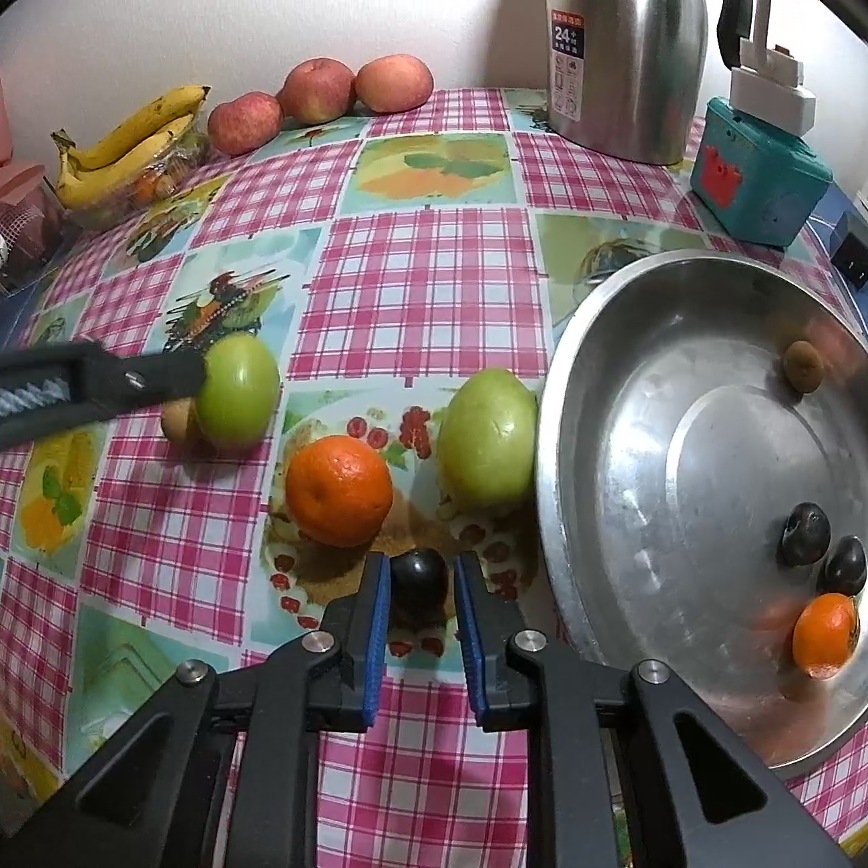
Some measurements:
Measured in 3D, the distance from the steel bowl located at column 680, row 450 to the green fruit located at column 487, row 435 is 9 centimeters.
Measured across, the green fruit located at column 487, row 435 comes to 3 centimeters.
The camera is separated from the steel bowl located at column 680, row 450 by 15 centimeters.
The depth of the green fruit located at column 487, row 435 is 13 centimeters.
